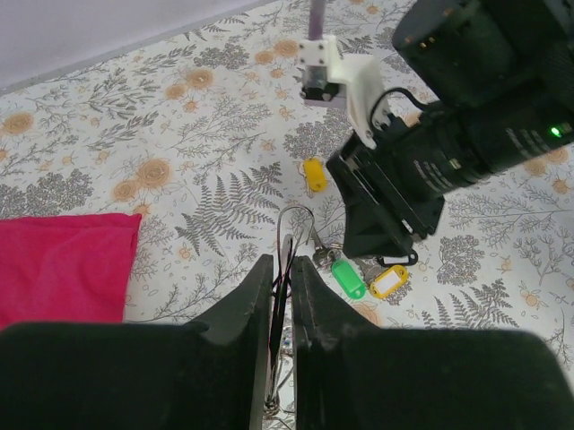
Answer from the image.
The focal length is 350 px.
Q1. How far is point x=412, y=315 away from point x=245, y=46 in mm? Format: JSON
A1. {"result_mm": 465}

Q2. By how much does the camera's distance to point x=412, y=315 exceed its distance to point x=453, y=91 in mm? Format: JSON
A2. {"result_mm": 188}

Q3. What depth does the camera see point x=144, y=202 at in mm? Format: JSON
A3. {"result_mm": 433}

